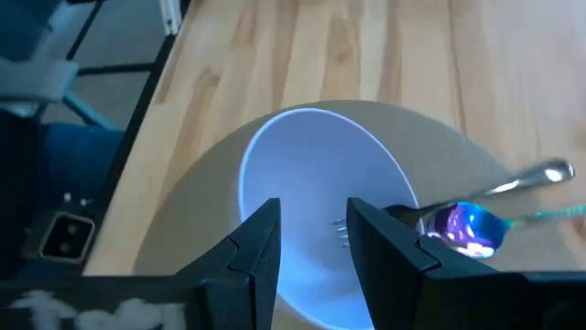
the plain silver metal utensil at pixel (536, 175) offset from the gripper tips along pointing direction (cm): 13
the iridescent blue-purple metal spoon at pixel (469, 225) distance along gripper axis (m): 0.09
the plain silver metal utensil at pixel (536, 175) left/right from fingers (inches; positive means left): -8
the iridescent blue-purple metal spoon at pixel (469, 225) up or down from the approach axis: down
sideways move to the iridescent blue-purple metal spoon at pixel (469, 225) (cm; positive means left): -12
